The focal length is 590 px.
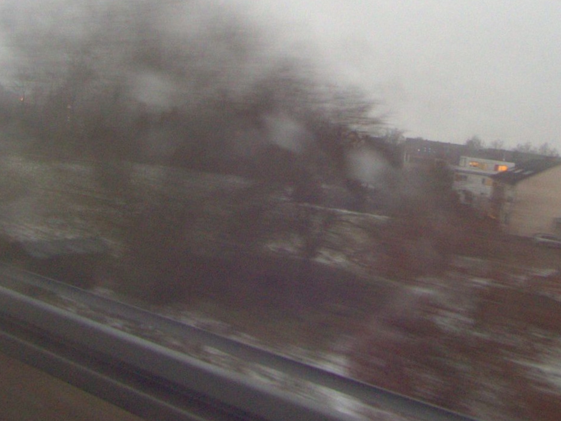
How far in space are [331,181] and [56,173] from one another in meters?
4.68

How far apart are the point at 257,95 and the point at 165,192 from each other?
2.39 meters

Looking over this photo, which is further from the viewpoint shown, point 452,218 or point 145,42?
point 452,218

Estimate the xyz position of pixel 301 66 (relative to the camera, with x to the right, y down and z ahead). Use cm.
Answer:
(39, -260, 1097)

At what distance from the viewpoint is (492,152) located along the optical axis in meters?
12.7

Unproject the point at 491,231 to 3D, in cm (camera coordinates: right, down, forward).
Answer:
(423, 41, 1178)

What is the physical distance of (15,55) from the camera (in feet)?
31.1

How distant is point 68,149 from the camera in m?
9.32

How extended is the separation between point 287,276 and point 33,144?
5733 millimetres

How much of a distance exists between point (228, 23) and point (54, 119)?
11.6ft

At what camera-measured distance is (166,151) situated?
34.4 ft

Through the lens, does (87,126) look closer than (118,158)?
No

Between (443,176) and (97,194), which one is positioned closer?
(97,194)

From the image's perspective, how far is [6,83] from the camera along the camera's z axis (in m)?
11.1

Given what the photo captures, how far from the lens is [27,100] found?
11345mm

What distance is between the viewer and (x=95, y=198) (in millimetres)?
10675

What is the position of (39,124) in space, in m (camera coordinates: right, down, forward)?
(-4.12, -1.43, 10.18)

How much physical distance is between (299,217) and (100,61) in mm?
5072

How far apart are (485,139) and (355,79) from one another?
3.81 m

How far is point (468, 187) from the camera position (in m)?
12.9

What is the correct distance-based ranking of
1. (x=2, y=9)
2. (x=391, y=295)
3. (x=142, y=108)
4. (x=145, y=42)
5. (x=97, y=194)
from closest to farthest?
(x=145, y=42), (x=2, y=9), (x=97, y=194), (x=142, y=108), (x=391, y=295)

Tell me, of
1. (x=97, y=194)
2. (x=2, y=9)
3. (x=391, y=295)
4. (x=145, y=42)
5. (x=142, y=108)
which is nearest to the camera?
(x=145, y=42)

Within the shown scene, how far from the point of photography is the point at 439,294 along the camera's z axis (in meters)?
13.0
